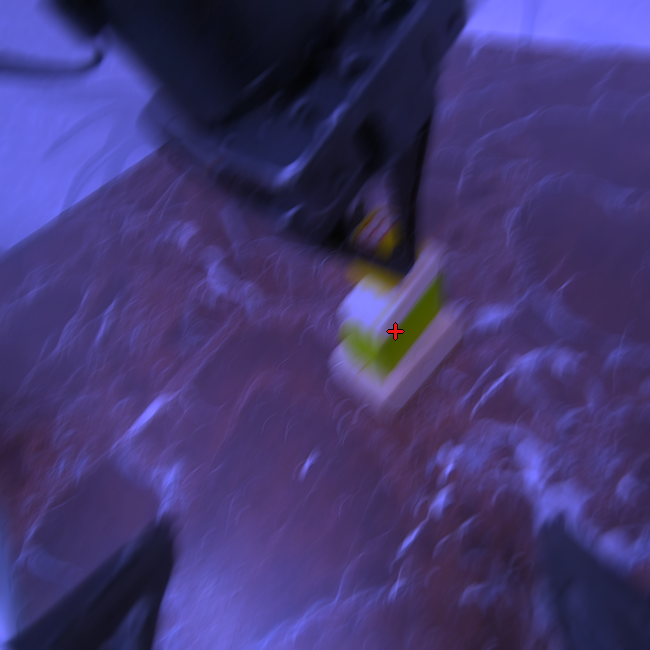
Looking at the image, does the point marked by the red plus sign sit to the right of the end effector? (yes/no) Yes.
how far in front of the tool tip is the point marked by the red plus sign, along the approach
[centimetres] About 12.2 cm.
